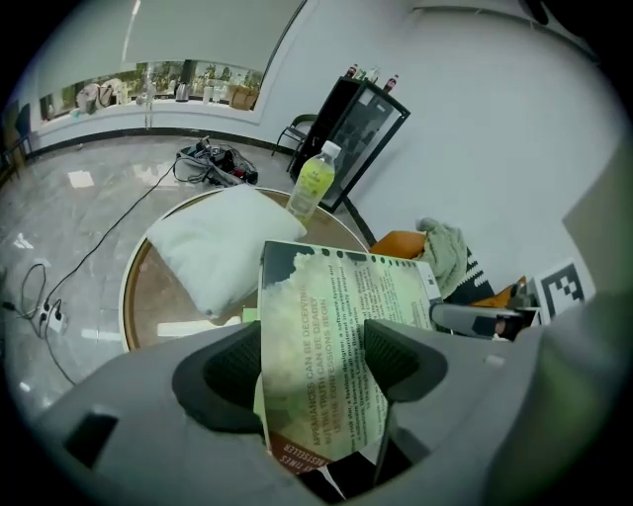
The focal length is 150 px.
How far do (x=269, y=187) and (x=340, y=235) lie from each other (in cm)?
105.7

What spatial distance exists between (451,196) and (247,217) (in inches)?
48.12

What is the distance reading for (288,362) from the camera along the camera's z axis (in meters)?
0.072

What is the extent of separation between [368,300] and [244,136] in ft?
7.138

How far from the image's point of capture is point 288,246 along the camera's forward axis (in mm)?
101

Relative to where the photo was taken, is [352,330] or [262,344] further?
[352,330]

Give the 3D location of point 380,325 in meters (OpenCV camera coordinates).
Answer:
(0.035, 0.042, 0.073)

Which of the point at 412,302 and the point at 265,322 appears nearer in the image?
the point at 265,322

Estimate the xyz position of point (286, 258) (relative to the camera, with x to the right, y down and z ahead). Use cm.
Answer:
(-2.0, 0.6, 9.7)

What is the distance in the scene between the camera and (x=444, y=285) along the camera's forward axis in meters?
0.547

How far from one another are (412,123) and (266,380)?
1.708 m

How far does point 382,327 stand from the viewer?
7.0 centimetres

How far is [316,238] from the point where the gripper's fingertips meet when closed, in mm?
337

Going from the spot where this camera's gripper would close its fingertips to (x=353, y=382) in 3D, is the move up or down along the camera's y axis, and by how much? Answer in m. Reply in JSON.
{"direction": "down", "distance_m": 0.035}

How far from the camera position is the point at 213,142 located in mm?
1304

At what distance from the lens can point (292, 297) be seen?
89 millimetres

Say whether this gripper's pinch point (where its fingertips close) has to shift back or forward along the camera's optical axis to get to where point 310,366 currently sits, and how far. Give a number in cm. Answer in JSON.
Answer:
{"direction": "back", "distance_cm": 3.5}

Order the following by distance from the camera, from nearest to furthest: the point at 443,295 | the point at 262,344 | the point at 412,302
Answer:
the point at 262,344
the point at 412,302
the point at 443,295

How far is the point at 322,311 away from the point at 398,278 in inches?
3.12

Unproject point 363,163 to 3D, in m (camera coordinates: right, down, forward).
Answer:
(0.373, -0.685, 1.072)

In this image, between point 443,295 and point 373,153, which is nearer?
point 443,295

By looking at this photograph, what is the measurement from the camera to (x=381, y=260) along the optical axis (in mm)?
126

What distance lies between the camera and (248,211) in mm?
242

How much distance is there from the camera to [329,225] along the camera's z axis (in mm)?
491

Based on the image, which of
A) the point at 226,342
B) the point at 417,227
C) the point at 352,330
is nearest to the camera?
the point at 226,342

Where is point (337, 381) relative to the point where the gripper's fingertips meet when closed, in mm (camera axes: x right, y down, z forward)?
(5, 30, -35)
